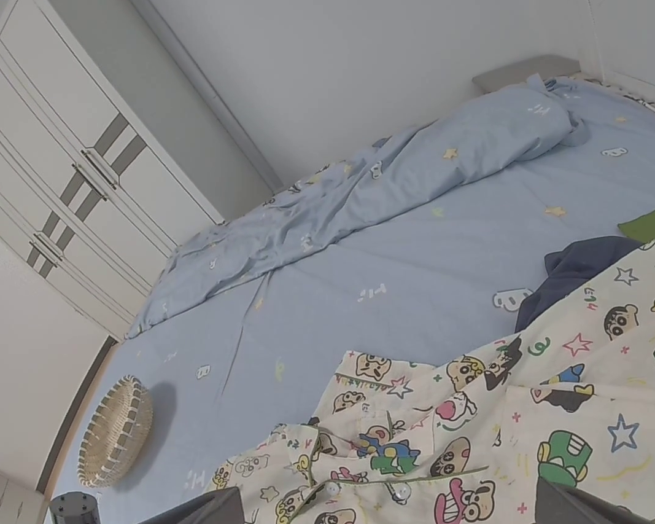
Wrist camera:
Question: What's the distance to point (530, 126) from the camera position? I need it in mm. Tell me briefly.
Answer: 567 millimetres.

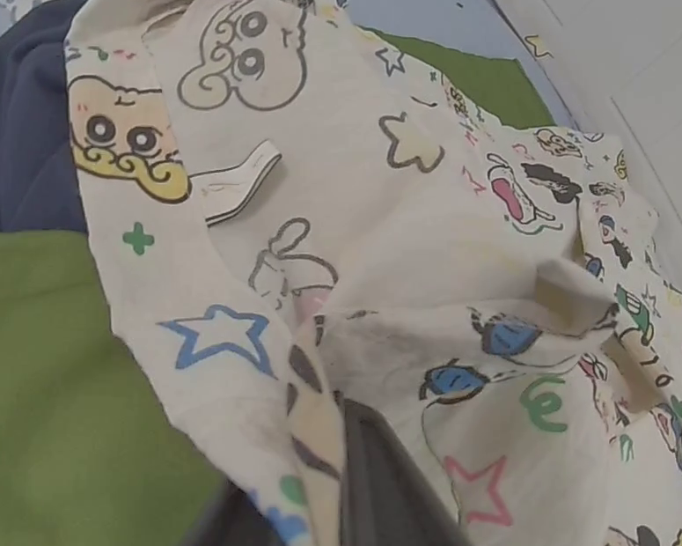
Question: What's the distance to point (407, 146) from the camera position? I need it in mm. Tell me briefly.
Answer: 115 millimetres.

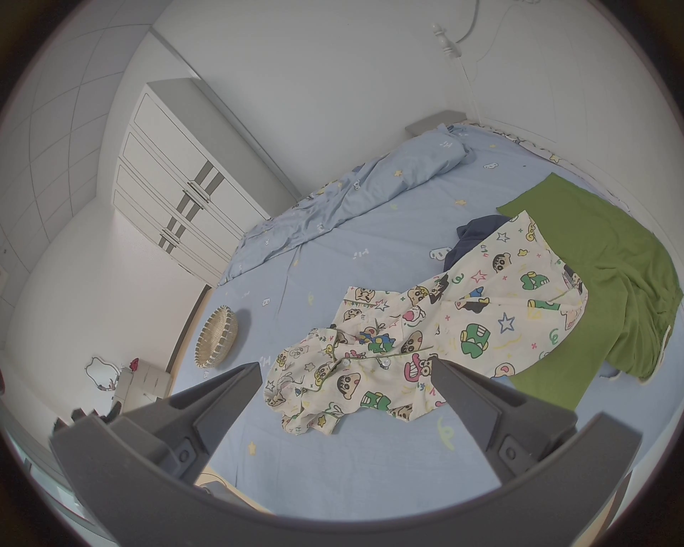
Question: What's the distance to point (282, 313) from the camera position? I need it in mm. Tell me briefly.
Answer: 579 millimetres.

